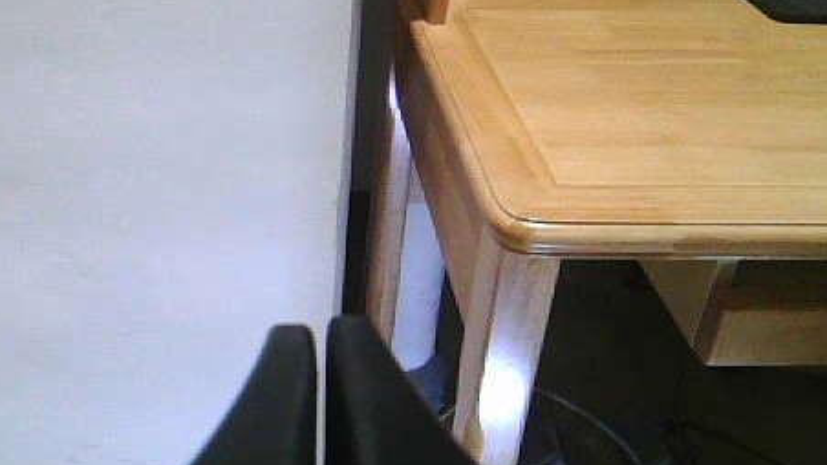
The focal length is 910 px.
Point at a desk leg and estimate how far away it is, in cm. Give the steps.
Position in the image: (513, 286)
Endpoints: (461, 354), (534, 370)
Size in pixels = √((534 − 461)² + (370 − 354)²) = 75 px
True size ≈ 4.9 cm
Distance from the camera = focal length × true size / size in pixels = 910 × 4.9 / 75 = 59.5 cm
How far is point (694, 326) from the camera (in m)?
0.585
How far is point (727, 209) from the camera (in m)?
0.528
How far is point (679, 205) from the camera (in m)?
0.528
